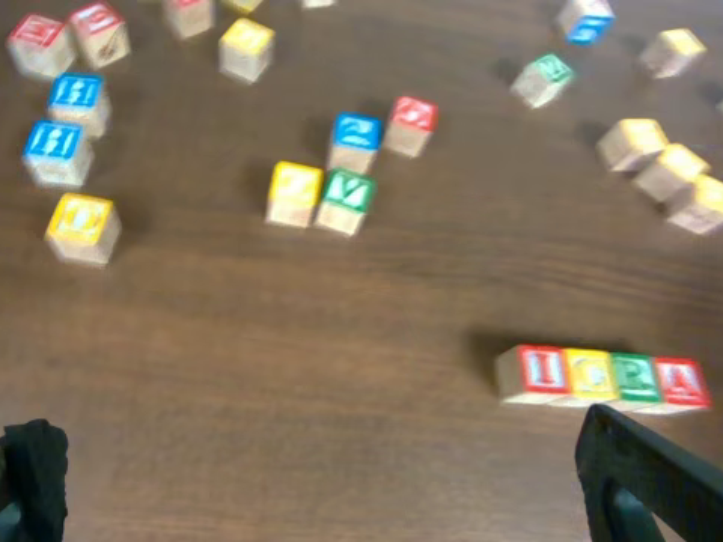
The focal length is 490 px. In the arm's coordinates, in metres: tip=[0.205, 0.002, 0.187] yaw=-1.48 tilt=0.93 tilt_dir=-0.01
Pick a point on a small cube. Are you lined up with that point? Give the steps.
Small cube: at (414, 115)
Spot straight below the gripper: (254, 492)
Gap right in the picture: about 0.107 m
Gap up in the picture: about 0.262 m
Picture right, in the arm's axes = (cos(yaw), sin(yaw)) = (cos(-1.48), sin(-1.48)) = (0.091, -0.996)
Picture up, in the arm's axes = (-sin(yaw), cos(yaw)) = (0.996, 0.091)
Move = gap right * picture right + gap up * picture up = 0.107 * (0.091, -0.996) + 0.262 * (0.996, 0.091) = (0.271, -0.083) m
Target = tip + move = (0.205, 0.002) + (0.271, -0.083) = (0.476, -0.081) m
Distance to move = sqrt(0.271^2 + (-0.083)^2) = 0.283 m
Lined up (within 0.02 m)? 0.283 >= 0.02, so no
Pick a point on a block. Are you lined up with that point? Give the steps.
Block: at (39, 44)
Spot straight below the gripper: (254, 492)
Gap right in the picture: about -0.170 m
Gap up in the picture: about 0.291 m
Picture right, in the arm's axes = (cos(yaw), sin(yaw)) = (cos(-1.48), sin(-1.48)) = (0.091, -0.996)
Picture up, in the arm's axes = (-sin(yaw), cos(yaw)) = (0.996, 0.091)
Move = gap right * picture right + gap up * picture up = -0.170 * (0.091, -0.996) + 0.291 * (0.996, 0.091) = (0.274, 0.196) m
Target = tip + move = (0.205, 0.002) + (0.274, 0.196) = (0.479, 0.198) m
Distance to move = sqrt(0.274^2 + 0.196^2) = 0.337 m
Lined up (within 0.02 m)? 0.337 >= 0.02, so no
